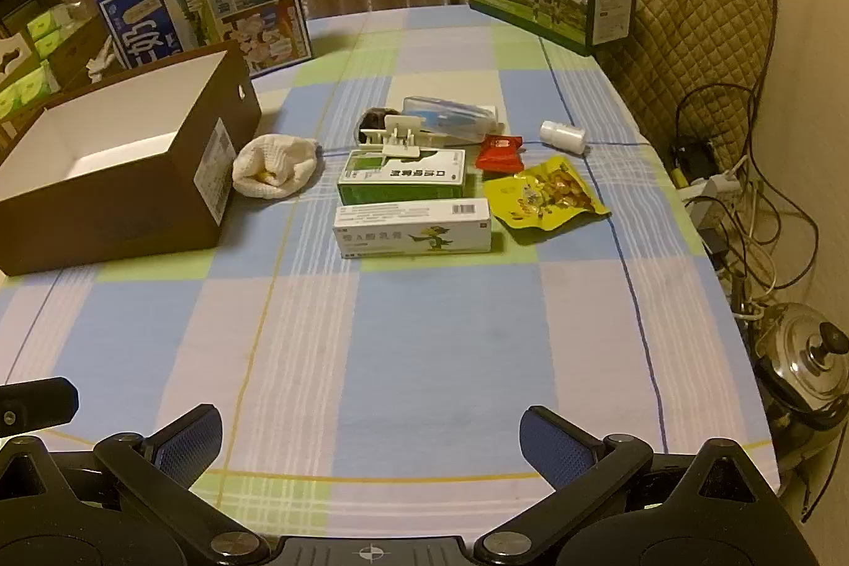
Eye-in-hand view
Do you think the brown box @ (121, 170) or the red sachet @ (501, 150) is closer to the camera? The brown box
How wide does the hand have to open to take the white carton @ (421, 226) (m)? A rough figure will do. 0.04 m
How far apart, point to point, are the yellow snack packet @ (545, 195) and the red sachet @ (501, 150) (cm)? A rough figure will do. 7 cm
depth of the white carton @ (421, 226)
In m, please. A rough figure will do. 0.36 m
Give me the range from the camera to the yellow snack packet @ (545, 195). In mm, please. 388 mm
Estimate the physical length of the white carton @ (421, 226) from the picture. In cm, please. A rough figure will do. 13 cm
